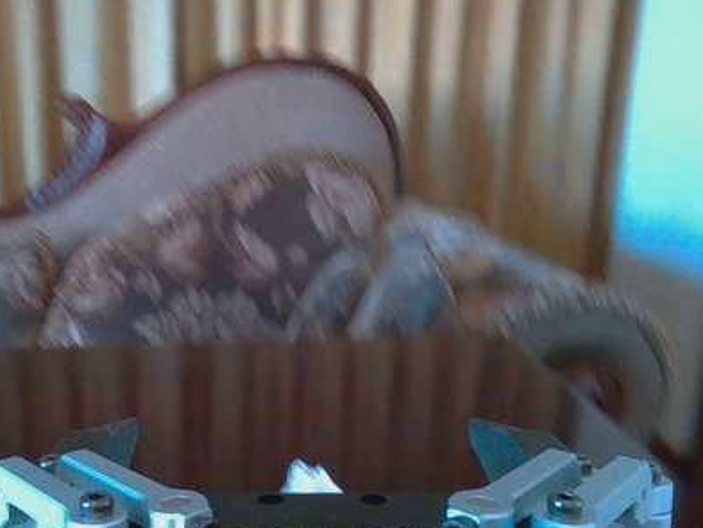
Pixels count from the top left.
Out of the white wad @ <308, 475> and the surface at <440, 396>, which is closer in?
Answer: the white wad @ <308, 475>
